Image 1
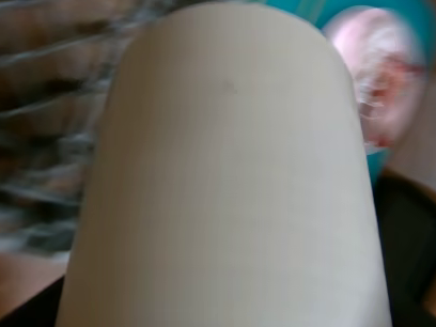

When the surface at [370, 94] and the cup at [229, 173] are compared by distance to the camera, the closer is the cup at [229, 173].
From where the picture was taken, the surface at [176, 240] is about 2.5 inches away.
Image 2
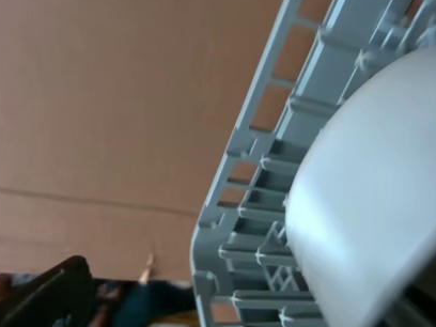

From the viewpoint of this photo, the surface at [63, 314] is 3.2 inches away.
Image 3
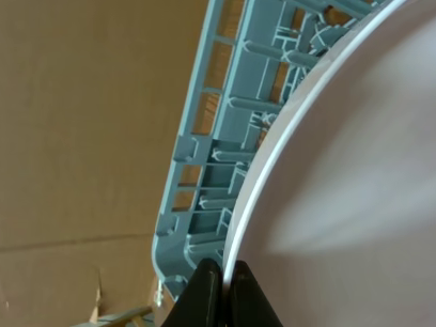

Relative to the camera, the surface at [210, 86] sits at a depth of 14.5 inches.
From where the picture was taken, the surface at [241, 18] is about 13.7 inches away.
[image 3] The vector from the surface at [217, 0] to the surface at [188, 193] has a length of 8.3 inches.
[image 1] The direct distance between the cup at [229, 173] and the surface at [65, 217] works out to 11.5 inches.
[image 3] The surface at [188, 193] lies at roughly 16.1 inches from the camera.
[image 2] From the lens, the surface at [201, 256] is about 15.2 inches away.
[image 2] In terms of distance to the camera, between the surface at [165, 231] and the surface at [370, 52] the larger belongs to the surface at [165, 231].
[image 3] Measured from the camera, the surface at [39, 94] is 15.3 inches away.
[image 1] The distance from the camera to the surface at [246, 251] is 2.5 inches.
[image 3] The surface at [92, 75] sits 16.2 inches from the camera.
